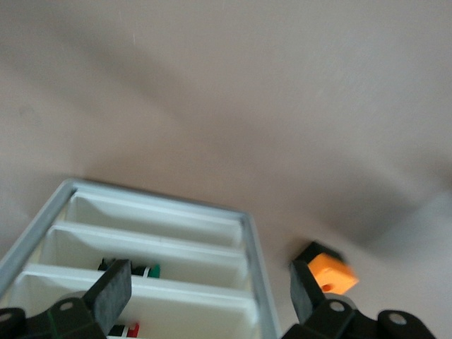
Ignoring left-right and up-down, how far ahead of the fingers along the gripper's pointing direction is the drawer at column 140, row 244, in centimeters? 18.5
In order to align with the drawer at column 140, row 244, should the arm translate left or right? left
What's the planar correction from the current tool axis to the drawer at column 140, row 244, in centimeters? 10.3 to the left, then 4.7 down
